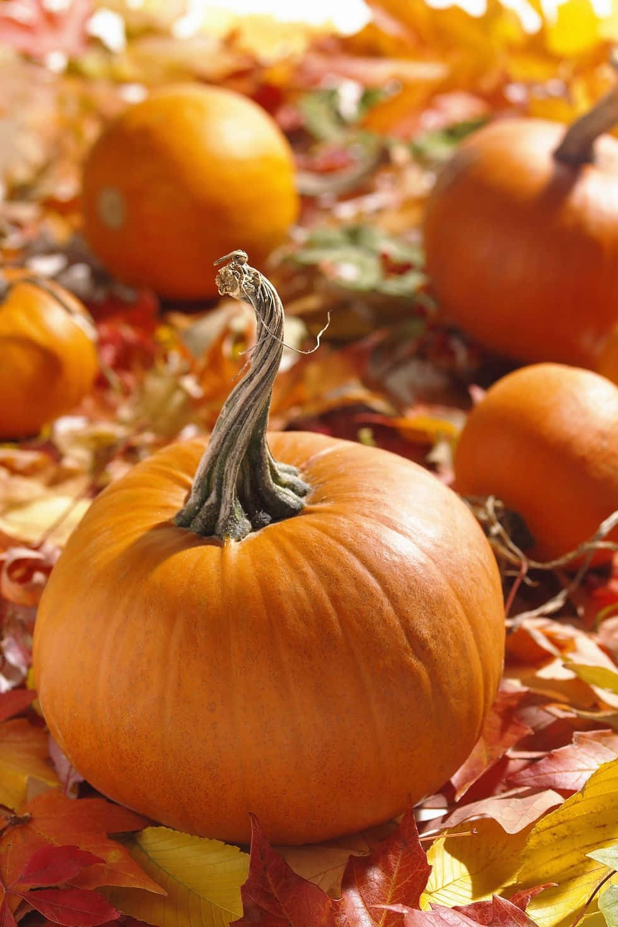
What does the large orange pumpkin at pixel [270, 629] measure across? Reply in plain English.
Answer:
About 16.2 cm.
